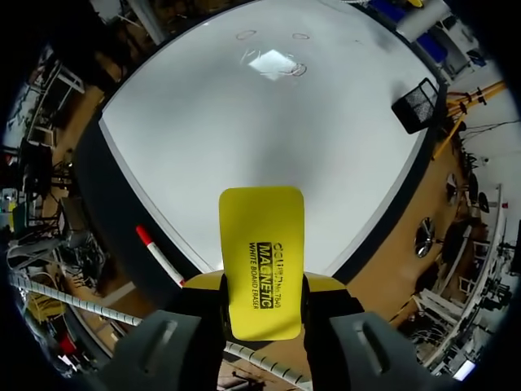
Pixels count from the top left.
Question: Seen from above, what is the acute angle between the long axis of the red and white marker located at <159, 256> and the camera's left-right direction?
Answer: Roughly 48°

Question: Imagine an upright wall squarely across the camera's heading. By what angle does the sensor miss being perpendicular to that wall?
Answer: Roughly 2°

